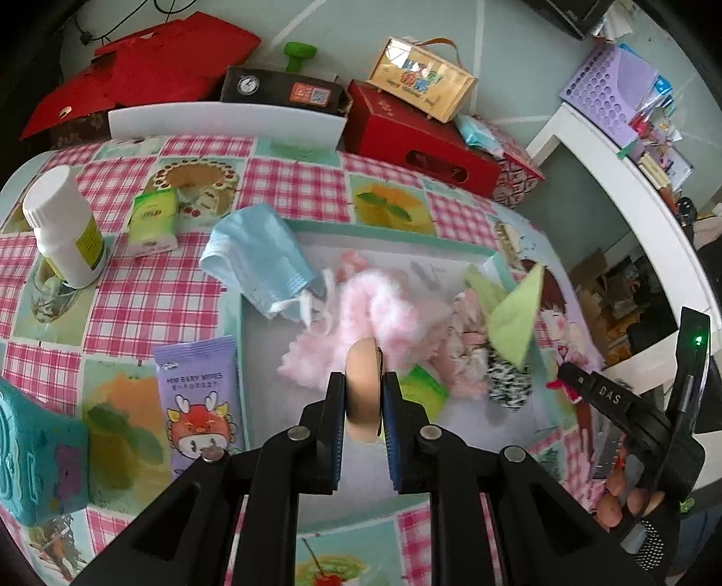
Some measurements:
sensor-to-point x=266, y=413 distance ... 17 cm
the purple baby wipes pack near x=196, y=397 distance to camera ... 15 cm
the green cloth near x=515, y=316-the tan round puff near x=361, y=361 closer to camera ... The tan round puff
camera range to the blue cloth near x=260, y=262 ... 18 cm
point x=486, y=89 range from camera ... 52 cm
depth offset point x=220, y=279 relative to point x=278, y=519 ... 12 cm
